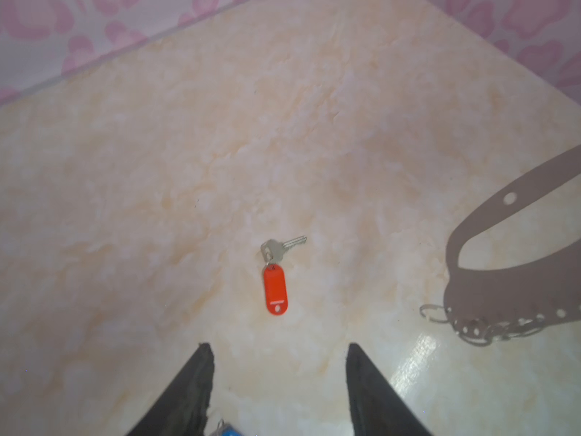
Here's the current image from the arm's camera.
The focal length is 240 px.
Q1. how far is the hand from the silver key at (x=273, y=250) at the finger tips
Give it in metres. Round it. Format: JSON
A1. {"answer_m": 0.18}

Q2. Can you tell me the distance from the gripper's fingers to the red-tagged key at (x=273, y=274) (metres)? Round it. Format: JSON
A2. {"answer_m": 0.17}

